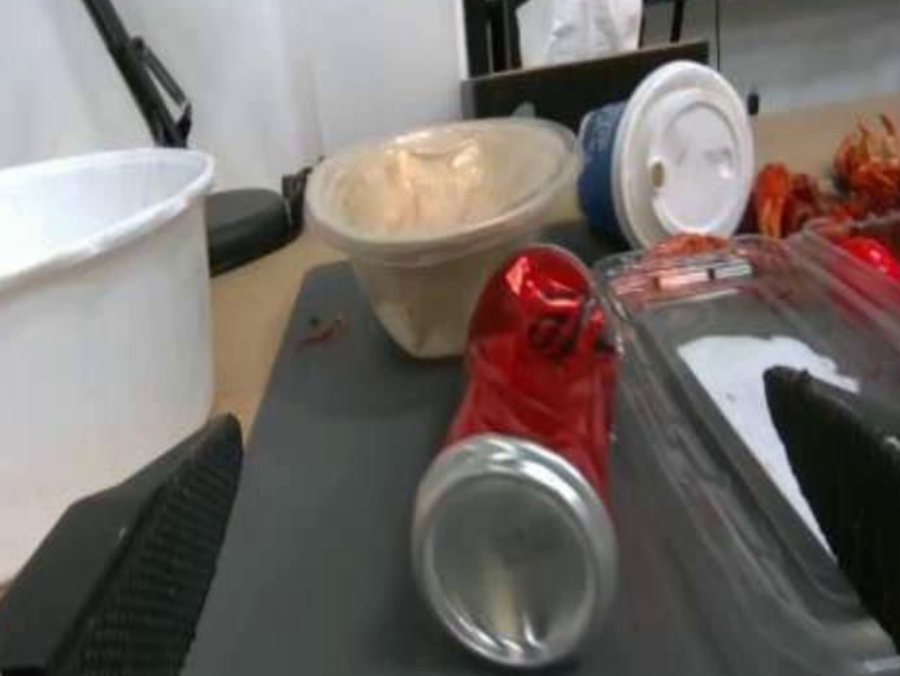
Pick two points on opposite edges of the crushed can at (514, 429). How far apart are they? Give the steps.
True span ≈ 13.3 cm
Edge pixels: (513, 667), (516, 255)
Span in pixels = sqrt((516 - 513)^2 + (667 - 255)^2) = 412 px
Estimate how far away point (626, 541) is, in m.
0.211
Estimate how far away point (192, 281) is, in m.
0.280
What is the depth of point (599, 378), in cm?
21.4
